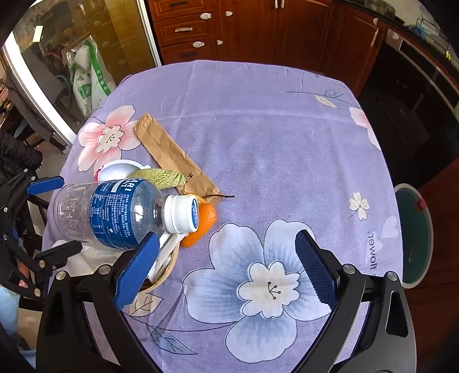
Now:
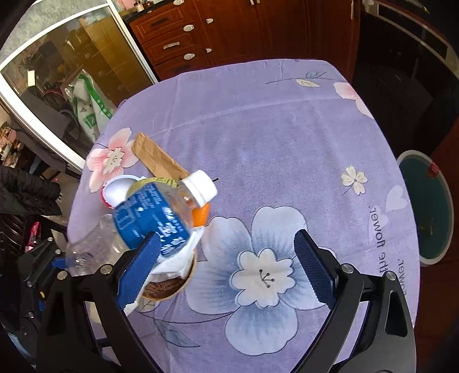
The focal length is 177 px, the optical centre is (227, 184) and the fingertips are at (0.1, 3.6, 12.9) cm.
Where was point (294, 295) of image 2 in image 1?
[297, 307]
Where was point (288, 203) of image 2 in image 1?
[300, 219]
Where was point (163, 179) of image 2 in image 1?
[172, 172]
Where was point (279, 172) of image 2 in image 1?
[295, 187]
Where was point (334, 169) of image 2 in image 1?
[344, 192]
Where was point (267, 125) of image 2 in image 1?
[286, 135]
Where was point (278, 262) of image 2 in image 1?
[286, 275]
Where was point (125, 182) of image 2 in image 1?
[125, 168]
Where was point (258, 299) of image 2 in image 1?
[263, 310]
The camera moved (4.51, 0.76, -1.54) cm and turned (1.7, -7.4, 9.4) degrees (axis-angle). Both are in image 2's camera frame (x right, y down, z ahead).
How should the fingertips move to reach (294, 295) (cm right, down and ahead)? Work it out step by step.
Match in image 1: (297, 307)
Lens distortion: too large to triangulate
Estimated depth ≈ 14.2 cm
Right of the camera ≈ 6.7 cm
Down from the camera ≈ 11.1 cm
From the fingertips = (right, down, depth) − fingertips = (6.7, 11.1, 14.2) − (0.1, 3.6, 12.9) = (6.6, 7.5, 1.3) cm
Would closing now pinch that exact spot? no
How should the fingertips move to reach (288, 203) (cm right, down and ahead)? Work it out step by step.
Match in image 1: (300, 219)
Lens distortion: too large to triangulate
Estimated depth ≈ 18.7 cm
Right of the camera ≈ 6.8 cm
Down from the camera ≈ 2.1 cm
From the fingertips = (right, down, depth) − fingertips = (6.8, 2.1, 18.7) − (0.1, 3.6, 12.9) = (6.7, -1.5, 5.8) cm
Would closing now pinch that exact spot? no
